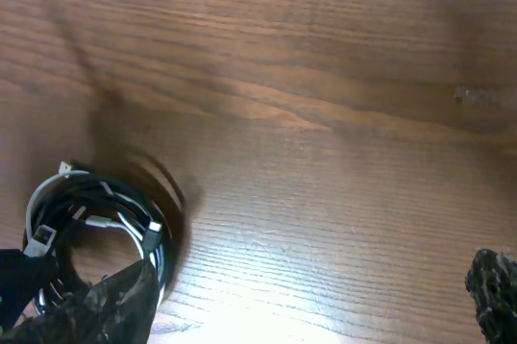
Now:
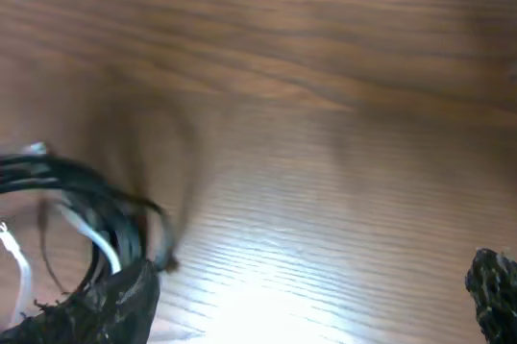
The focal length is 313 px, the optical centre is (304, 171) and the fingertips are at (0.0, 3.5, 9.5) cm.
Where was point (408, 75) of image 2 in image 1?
[374, 98]
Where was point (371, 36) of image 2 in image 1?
[341, 66]
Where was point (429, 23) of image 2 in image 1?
[389, 55]
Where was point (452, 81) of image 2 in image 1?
[409, 103]
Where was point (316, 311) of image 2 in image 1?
[300, 300]
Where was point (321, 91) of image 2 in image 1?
[300, 113]
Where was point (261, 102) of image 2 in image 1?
[248, 122]
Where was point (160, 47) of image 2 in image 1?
[154, 73]
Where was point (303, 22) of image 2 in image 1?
[282, 53]
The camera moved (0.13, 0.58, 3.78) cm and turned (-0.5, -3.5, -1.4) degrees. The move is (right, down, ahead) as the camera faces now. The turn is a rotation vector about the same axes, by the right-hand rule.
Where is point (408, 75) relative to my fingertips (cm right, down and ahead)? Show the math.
Same point in image 1: (374, 98)
Lens distortion: small
With the camera's turn undone = (374, 98) rotated by (0.5, 3.5, 1.4) degrees = (396, 96)
Shift in y = 96 - 75 = 21 px
Pixels from centre = 96 - 171 = -75 px
Depth = (focal length * move down - pixels from centre * move ahead) / shift = (313 * 0.58 - (-75) * 3.78) / 21 = (181.54 - (-283.5)) / 21 = 465.04 / 21 = 22.1 cm
Right of the camera = (x - centre x) * depth / focal length = (408 - 304) * 22.1 / 313 = 7.3 cm
Down from the camera = (y - centre y) * depth / focal length = (75 - 171) * 22.1 / 313 = -6.8 cm
From the fingertips = (right, down, depth) - fingertips = (7.3, -6.8, 22.1) - (0.0, 3.5, 9.5) = (7.3, -10.3, 12.6) cm
Between the fingers? no
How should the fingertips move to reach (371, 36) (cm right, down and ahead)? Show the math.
Same point in image 1: (341, 66)
Lens distortion: small
With the camera's turn undone = (341, 66) rotated by (0.5, 3.5, 1.4) degrees = (363, 63)
Shift in y = 63 - 36 = 27 px
Pixels from centre = 63 - 171 = -108 px
Depth = (focal length * move down - pixels from centre * move ahead) / shift = (313 * 0.58 - (-108) * 3.78) / 27 = (181.54 - (-408.24)) / 27 = 589.78 / 27 = 21.8 cm
Right of the camera = (x - centre x) * depth / focal length = (371 - 304) * 21.8 / 313 = 4.7 cm
Down from the camera = (y - centre y) * depth / focal length = (36 - 171) * 21.8 / 313 = -9.4 cm
From the fingertips = (right, down, depth) - fingertips = (4.7, -9.4, 21.8) - (0.0, 3.5, 9.5) = (4.7, -12.9, 12.3) cm
Between the fingers? no
